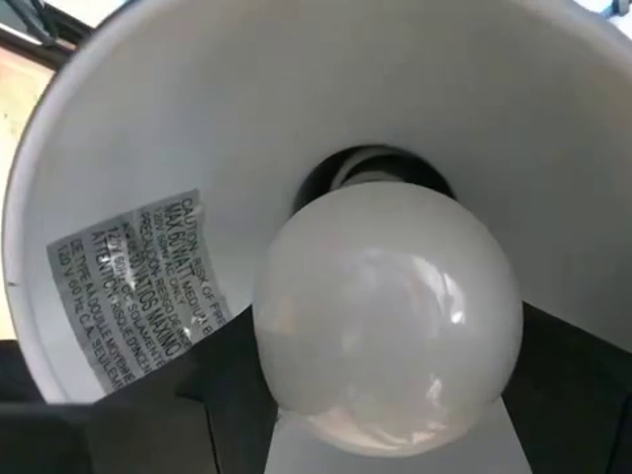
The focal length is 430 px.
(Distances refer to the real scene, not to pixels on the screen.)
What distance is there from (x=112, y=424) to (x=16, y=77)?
438mm

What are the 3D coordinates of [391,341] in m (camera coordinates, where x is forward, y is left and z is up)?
(0.072, -0.013, -0.018)

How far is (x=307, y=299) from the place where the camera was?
7.5 cm

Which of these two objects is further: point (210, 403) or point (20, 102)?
point (20, 102)

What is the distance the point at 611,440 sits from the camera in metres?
0.057

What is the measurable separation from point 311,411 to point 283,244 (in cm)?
3.1

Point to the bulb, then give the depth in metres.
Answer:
(389,310), 0.072 metres

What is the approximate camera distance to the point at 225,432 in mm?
66

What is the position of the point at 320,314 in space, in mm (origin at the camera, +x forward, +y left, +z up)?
(75, -1, -14)

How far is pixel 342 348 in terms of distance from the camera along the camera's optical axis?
74 mm

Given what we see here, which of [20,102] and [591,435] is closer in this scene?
[591,435]

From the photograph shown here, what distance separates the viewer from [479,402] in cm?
7.3

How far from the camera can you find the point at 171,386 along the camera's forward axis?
6.3 centimetres

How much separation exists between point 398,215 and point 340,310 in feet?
0.065

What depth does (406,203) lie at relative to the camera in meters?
0.077

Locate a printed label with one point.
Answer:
(145,285)

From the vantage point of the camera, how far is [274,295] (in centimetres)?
7.9

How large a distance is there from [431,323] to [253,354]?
0.105 feet
